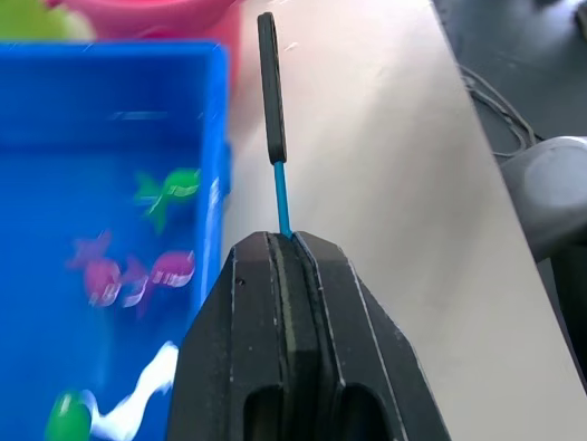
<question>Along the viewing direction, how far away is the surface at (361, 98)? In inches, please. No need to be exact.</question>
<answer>13 in.</answer>
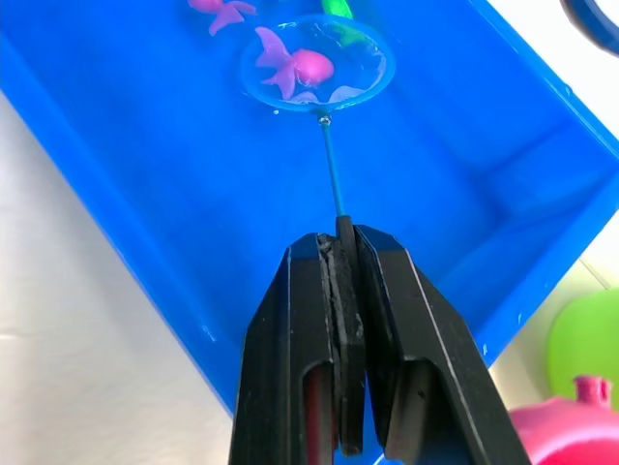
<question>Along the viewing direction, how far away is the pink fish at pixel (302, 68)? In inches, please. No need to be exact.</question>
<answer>7 in.</answer>
